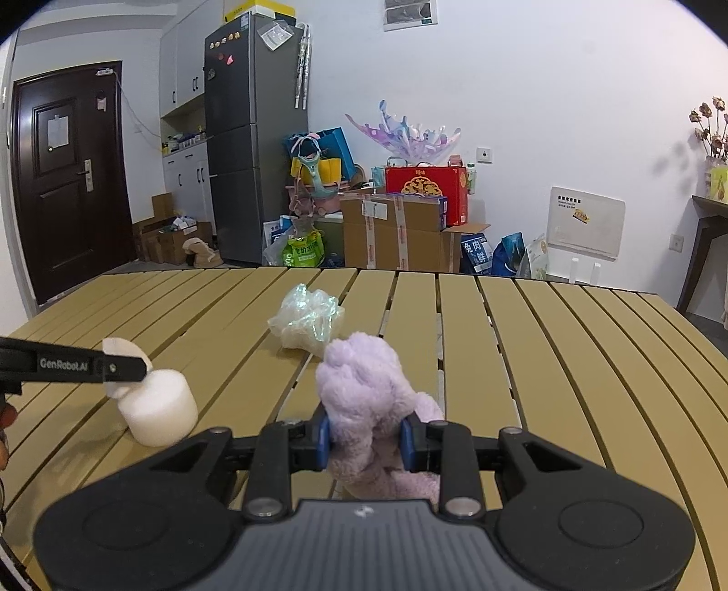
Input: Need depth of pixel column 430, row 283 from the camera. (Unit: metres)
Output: 0.469
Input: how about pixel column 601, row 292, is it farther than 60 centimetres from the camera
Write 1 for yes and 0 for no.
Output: 0
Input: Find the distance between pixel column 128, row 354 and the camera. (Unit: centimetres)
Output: 20.0
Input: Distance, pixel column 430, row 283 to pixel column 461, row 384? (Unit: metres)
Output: 0.230
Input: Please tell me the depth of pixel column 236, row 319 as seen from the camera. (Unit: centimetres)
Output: 38.7
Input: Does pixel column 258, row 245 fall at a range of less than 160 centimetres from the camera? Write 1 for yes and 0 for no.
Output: 0
